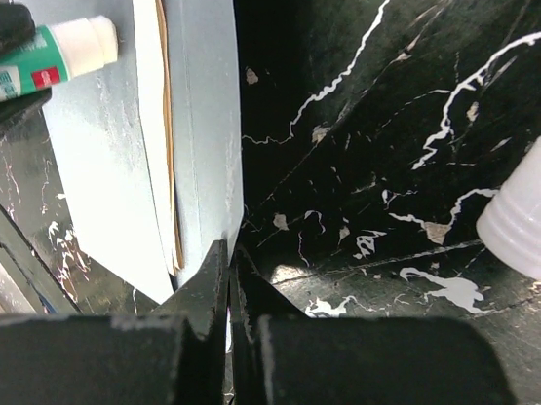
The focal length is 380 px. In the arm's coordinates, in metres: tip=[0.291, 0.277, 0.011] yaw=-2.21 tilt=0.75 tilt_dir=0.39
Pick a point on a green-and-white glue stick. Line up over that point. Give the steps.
Green-and-white glue stick: at (67, 50)
Going straight down, the gripper lands at: (234, 245)
Gap right in the picture ≈ -0.051 m
Gap up in the picture ≈ 0.072 m
Picture right, in the arm's axes = (cos(yaw), sin(yaw)) = (cos(-2.21), sin(-2.21)) = (-0.597, -0.803)
Picture up, in the arm's axes = (-sin(yaw), cos(yaw)) = (0.803, -0.597)
Move = gap right × picture right + gap up × picture up = -0.051 × (-0.597, -0.803) + 0.072 × (0.803, -0.597) = (0.088, -0.002) m
New position = tip + move = (0.291, 0.277) + (0.088, -0.002) = (0.379, 0.275) m
Length of the move = √(0.088² + (-0.002)²) = 0.088 m
Lined up already (within 0.02 m)? 0.088 ≥ 0.02, so no
